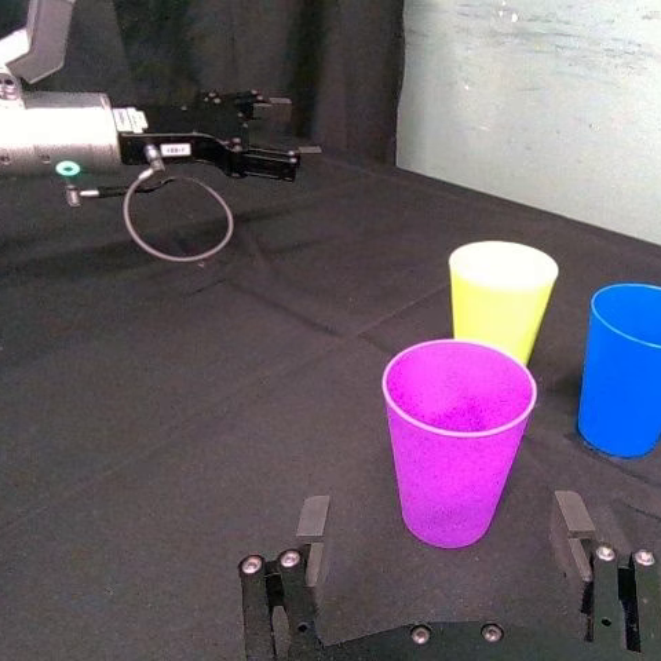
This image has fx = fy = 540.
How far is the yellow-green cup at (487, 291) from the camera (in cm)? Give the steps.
Real size ~ 5.9 cm
Endpoints: (449, 279), (546, 311)
Size in pixels = sqrt((546 - 449)**2 + (311 - 279)**2) = 102 px
Distance from the camera = focal length * real size / size in pixels = 540 * 5.9 / 102 = 31.2 cm
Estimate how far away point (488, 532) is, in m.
0.26
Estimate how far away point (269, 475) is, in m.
0.29
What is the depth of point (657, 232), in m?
0.81
